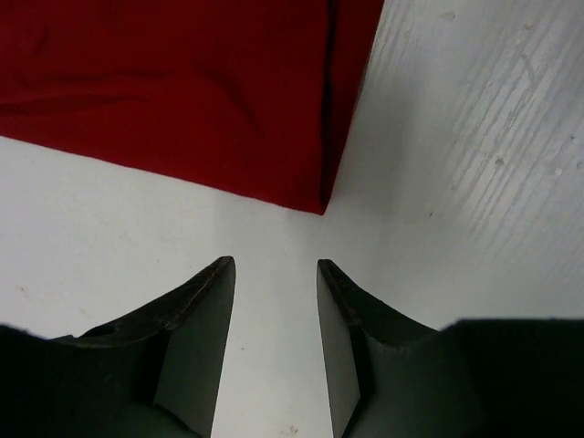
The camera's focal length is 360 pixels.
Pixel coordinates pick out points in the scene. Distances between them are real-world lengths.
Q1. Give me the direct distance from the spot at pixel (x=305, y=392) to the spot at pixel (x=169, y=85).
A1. That's roughly 218 mm.

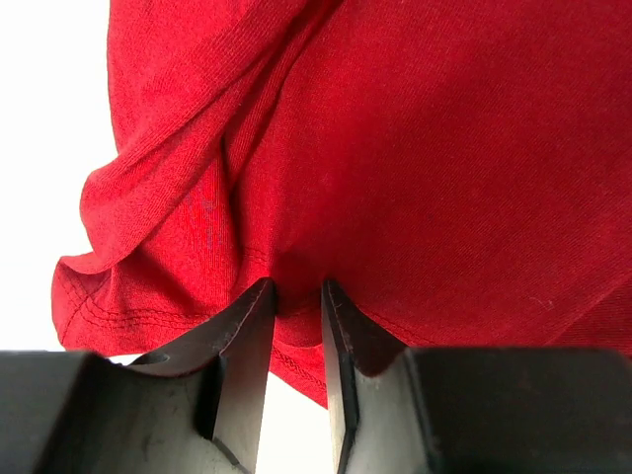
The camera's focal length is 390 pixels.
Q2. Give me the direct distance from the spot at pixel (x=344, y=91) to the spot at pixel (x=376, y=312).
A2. That's roughly 77 mm.

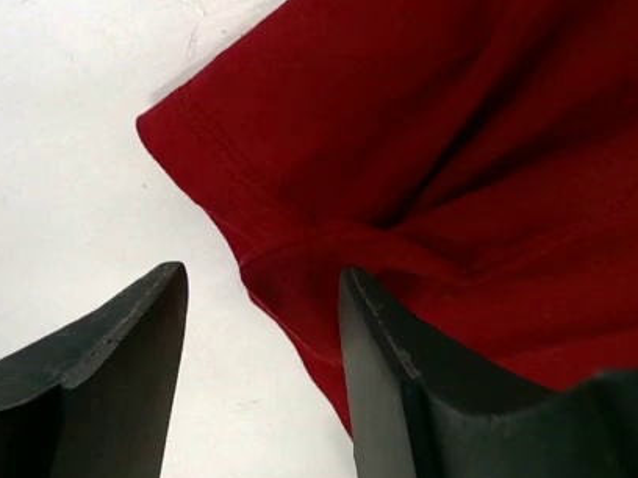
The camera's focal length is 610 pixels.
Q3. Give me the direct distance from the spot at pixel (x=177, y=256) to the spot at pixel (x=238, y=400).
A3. That's roughly 72 mm.

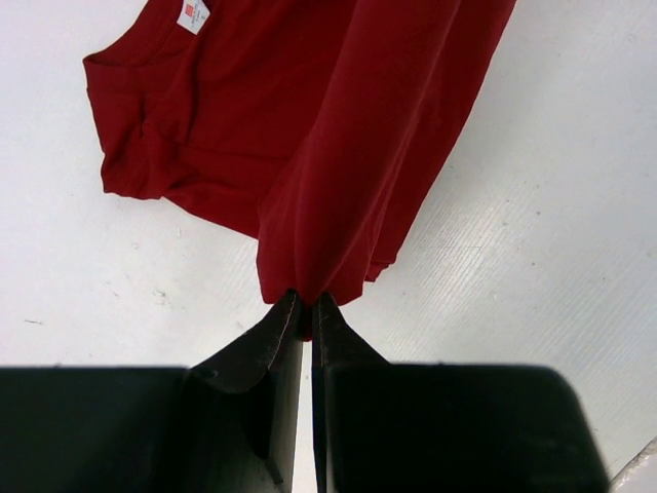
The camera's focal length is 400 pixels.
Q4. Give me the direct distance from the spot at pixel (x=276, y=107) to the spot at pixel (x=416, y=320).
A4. That's roughly 202 mm.

